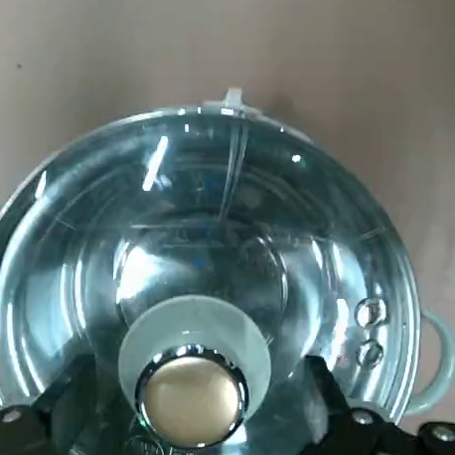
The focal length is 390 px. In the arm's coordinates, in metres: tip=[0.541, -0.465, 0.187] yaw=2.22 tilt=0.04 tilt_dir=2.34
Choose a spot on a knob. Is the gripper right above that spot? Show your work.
Knob: pixel (191, 388)
Where the gripper would land: (201, 364)
Error right in the picture: about -0.002 m
Error up in the picture: about 0.002 m
Picture right, in the arm's axes = (cos(yaw), sin(yaw)) = (cos(2.22), sin(2.22)) = (-0.605, 0.797)
Picture up, in the arm's axes = (-sin(yaw), cos(yaw)) = (-0.797, -0.605)
Move = error right * picture right + error up * picture up = -0.002 * (-0.605, 0.797) + 0.002 * (-0.797, -0.605) = (0.000, -0.003) m
New position = tip + move = (0.541, -0.465) + (0.000, -0.003) = (0.541, -0.468) m
Distance to move = sqrt(0.000^2 + (-0.003)^2) = 0.003 m
Lined up (within 0.02 m)? 0.003 < 0.02, so yes
